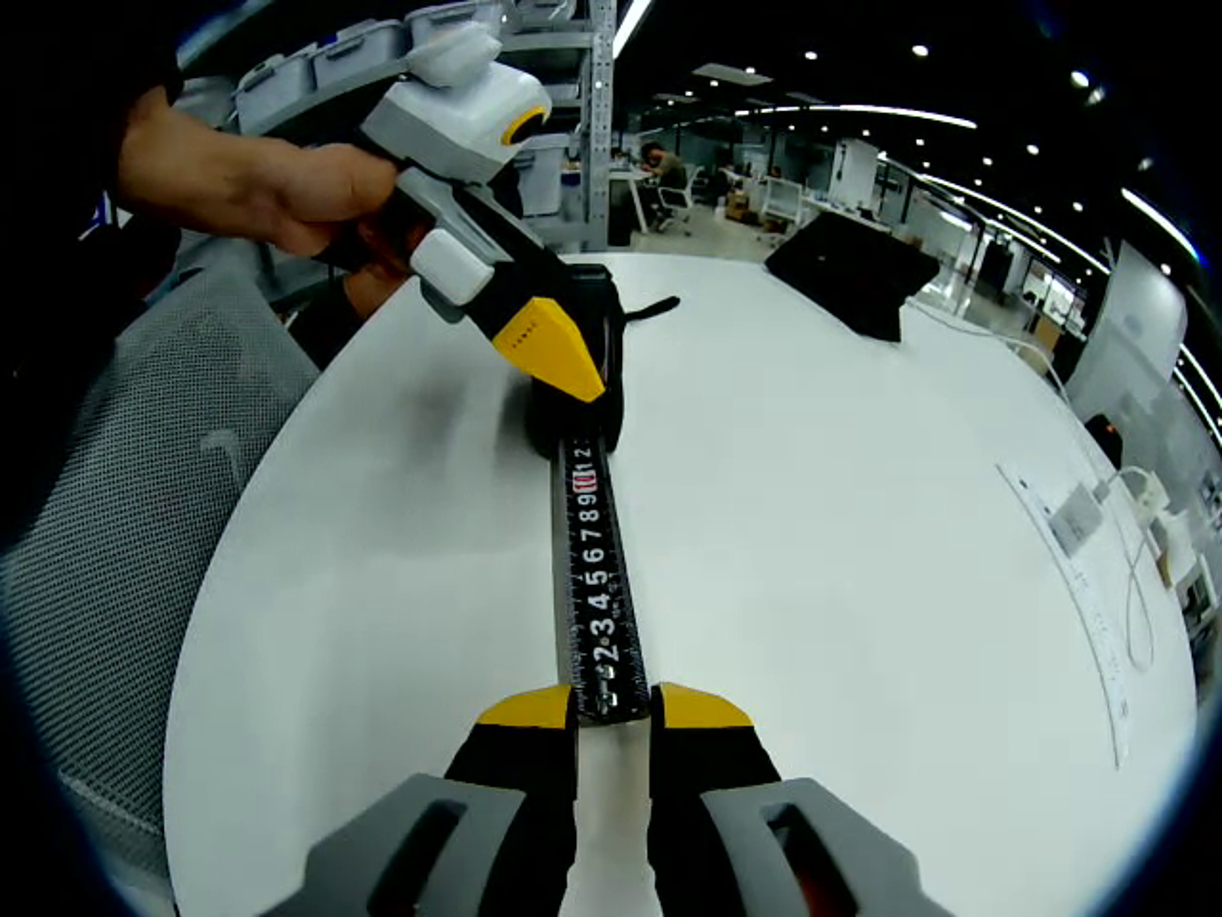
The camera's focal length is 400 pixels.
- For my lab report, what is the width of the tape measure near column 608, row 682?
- 24 mm or so.
